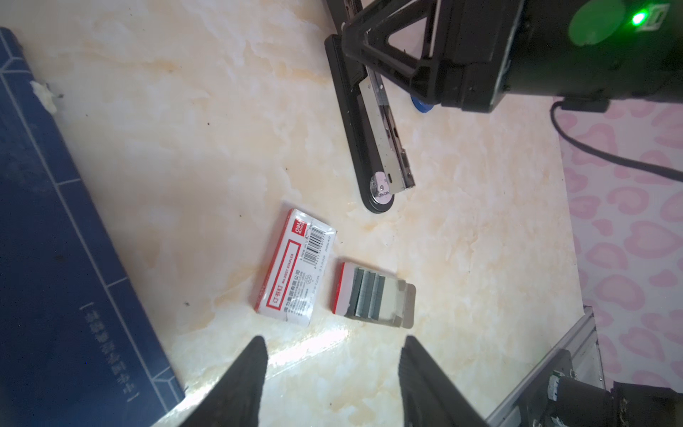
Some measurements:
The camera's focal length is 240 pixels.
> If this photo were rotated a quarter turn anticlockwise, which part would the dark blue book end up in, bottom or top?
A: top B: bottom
B: bottom
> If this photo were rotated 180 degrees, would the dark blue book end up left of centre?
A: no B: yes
A: no
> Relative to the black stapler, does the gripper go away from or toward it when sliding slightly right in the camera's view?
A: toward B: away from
A: toward
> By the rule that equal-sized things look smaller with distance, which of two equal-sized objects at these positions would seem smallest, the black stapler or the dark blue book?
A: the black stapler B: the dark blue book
A: the black stapler
